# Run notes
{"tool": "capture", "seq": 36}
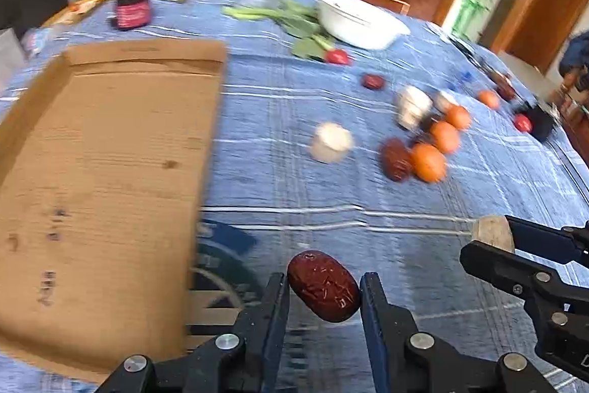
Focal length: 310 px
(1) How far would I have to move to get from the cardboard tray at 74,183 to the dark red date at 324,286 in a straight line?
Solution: 20.6 centimetres
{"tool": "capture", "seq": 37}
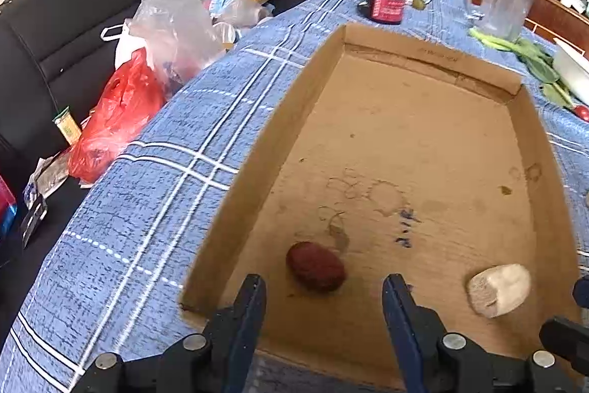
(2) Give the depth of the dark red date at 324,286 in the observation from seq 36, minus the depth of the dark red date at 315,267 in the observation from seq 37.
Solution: -3.8 centimetres
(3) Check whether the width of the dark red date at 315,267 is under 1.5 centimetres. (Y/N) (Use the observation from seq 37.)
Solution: N
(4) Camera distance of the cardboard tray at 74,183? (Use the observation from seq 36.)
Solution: 17.9 centimetres
